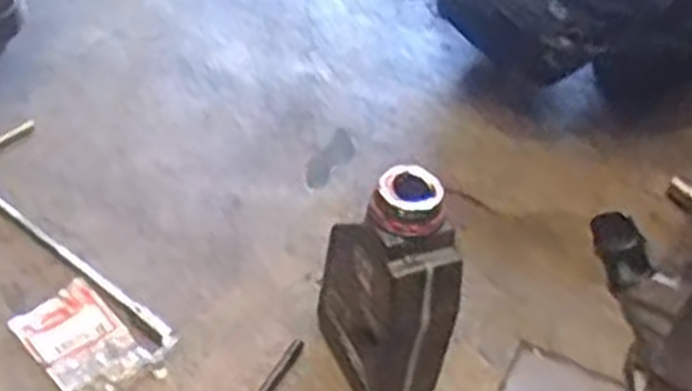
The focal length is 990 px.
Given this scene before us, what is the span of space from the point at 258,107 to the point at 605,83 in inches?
17.81

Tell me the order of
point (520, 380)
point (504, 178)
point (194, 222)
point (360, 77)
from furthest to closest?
point (360, 77), point (504, 178), point (194, 222), point (520, 380)

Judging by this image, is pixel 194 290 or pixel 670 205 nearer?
pixel 194 290

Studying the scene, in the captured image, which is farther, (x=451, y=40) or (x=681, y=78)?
(x=451, y=40)

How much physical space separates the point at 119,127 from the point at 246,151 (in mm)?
150

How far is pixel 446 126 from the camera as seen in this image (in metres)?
1.224

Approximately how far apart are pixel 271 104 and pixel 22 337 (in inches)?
17.95

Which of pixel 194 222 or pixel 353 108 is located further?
pixel 353 108

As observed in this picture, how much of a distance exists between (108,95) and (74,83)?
1.70 inches

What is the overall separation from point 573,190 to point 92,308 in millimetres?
558

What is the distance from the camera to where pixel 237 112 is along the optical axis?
1.186 meters

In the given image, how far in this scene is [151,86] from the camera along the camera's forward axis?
3.942 ft

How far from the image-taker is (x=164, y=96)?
119.1 cm

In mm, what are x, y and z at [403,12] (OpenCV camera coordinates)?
(82, -264, 1426)

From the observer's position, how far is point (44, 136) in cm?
108.2

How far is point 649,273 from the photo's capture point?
58.4 cm

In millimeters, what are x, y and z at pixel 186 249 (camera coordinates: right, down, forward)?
(-160, 54, 989)

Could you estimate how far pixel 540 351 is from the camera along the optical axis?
0.949m

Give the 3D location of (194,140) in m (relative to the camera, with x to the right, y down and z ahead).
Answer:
(-0.175, -0.063, 1.130)

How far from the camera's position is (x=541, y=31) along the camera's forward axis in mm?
1160

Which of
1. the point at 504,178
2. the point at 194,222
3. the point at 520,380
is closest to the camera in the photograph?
the point at 520,380

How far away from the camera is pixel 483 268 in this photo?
100.7 centimetres

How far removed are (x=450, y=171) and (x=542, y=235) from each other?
141 mm
